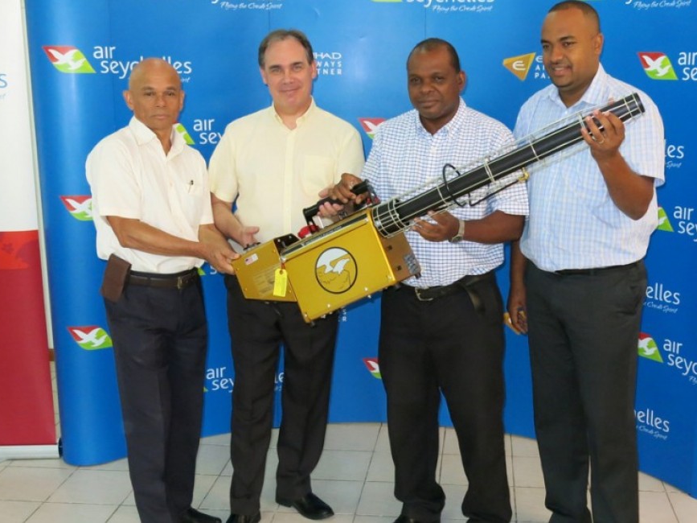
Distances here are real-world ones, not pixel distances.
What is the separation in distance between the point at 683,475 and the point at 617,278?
1321 millimetres

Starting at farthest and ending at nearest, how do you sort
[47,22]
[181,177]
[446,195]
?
[47,22], [181,177], [446,195]

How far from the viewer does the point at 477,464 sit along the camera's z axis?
3018 millimetres

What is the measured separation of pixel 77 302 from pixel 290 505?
1.32 metres

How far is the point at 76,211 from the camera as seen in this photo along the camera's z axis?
3729 mm

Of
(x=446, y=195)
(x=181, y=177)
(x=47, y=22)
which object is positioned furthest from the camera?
(x=47, y=22)

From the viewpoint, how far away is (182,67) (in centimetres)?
392

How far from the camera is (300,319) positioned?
3142 millimetres

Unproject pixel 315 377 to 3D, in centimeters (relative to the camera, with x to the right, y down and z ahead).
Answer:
(-13, 46, 329)

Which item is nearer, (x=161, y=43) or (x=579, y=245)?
(x=579, y=245)

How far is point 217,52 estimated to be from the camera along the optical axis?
3.92m

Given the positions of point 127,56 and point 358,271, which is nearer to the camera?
point 358,271

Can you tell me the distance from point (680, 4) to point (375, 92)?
1463 mm

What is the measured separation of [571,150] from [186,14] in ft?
6.68

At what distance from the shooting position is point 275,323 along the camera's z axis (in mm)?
3165

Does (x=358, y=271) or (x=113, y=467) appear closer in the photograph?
(x=358, y=271)

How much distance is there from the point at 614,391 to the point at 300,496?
4.63 ft

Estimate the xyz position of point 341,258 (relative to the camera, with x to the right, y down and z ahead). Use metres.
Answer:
(-0.02, -0.01, 2.68)

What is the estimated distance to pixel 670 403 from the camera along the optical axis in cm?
353

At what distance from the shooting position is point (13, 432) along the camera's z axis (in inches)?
160

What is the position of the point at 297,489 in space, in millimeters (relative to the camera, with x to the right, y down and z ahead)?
(-209, 940, 3438)

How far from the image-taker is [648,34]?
3358 millimetres

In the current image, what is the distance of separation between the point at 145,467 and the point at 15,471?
1.24m
